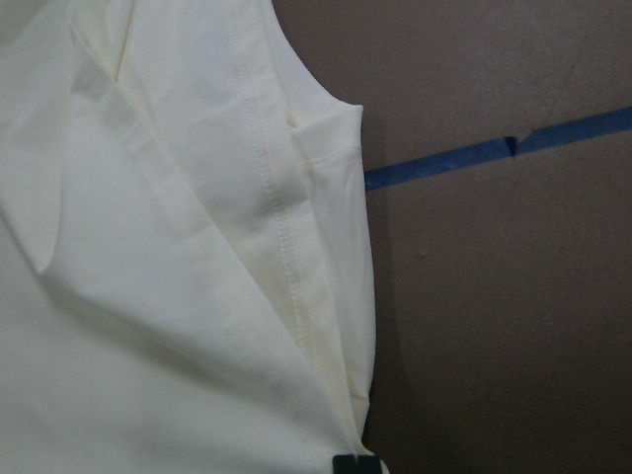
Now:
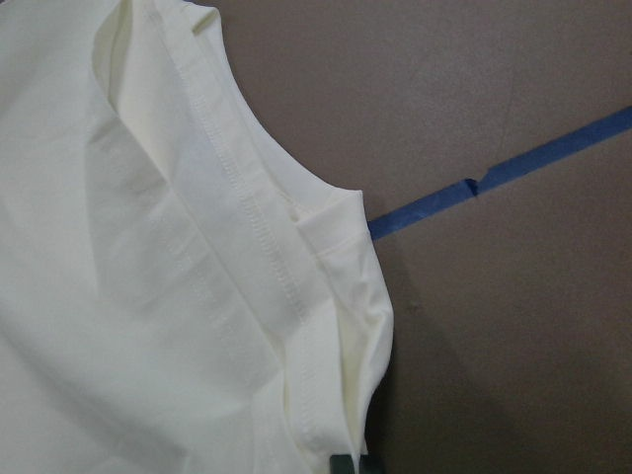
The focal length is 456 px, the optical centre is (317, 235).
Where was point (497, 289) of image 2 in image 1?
[510, 254]
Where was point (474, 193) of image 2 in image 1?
[512, 152]
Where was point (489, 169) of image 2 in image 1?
[534, 131]
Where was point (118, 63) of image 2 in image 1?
out of view
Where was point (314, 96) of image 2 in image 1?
[370, 28]
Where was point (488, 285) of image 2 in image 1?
[502, 248]
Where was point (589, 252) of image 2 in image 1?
[618, 234]
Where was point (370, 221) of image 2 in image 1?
[398, 164]
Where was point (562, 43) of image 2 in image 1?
out of view
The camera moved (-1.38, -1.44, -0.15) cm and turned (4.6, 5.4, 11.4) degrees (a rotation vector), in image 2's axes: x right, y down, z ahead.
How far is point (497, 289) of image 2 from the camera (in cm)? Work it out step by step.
Match in image 1: (510, 254)
Lens distortion: small
Without the rotation = (510, 254) rotated by (-4.6, -5.4, -11.4) degrees = (465, 256)
Shift in y = 256 − 289 = -33 px
Pixels from centre = 256 − 235 = 21 px
Depth = (focal length × move down − pixels from centre × move ahead) ÷ shift = (456 × (-1.44) − 21 × (-0.15)) ÷ (-33) = (-656.64 − (-3.15)) ÷ (-33) = -653.49 ÷ (-33) = 19.8 cm
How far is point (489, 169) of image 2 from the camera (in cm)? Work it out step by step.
Match in image 1: (534, 131)
Lens distortion: small
Without the rotation = (534, 131) rotated by (-4.6, -5.4, -11.4) degrees = (461, 137)
Shift in y = 137 − 169 = -32 px
Pixels from centre = 137 − 235 = -98 px
Depth = (focal length × move down − pixels from centre × move ahead) ÷ shift = (456 × (-1.44) − (-98) × (-0.15)) ÷ (-32) = (-656.64 − 14.7) ÷ (-32) = -671.34 ÷ (-32) = 21.0 cm
